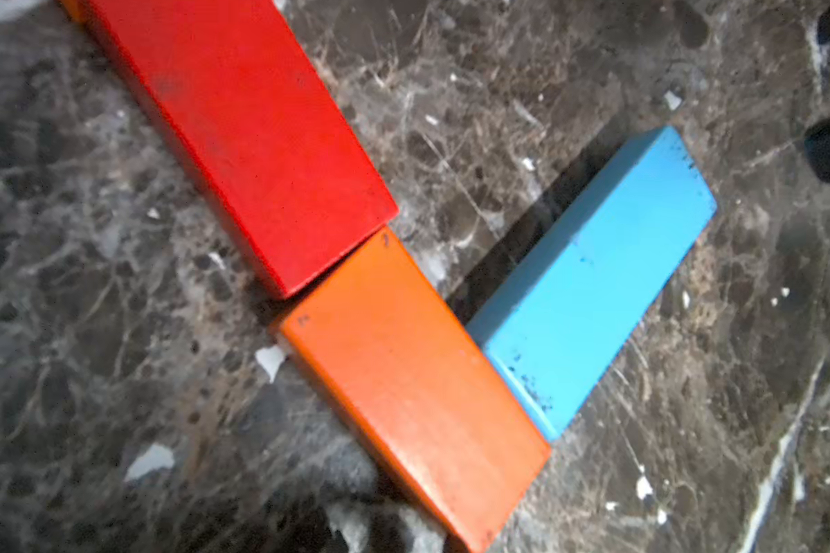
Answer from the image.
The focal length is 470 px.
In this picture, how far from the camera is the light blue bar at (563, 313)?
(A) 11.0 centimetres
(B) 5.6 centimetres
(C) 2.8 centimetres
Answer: A
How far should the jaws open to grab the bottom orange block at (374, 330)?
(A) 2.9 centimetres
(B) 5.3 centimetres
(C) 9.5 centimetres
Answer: A
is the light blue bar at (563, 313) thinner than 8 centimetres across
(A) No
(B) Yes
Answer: B
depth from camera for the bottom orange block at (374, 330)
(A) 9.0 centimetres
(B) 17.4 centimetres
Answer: A
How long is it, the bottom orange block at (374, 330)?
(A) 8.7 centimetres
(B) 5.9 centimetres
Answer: B
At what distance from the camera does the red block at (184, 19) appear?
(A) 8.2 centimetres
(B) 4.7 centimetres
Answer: A
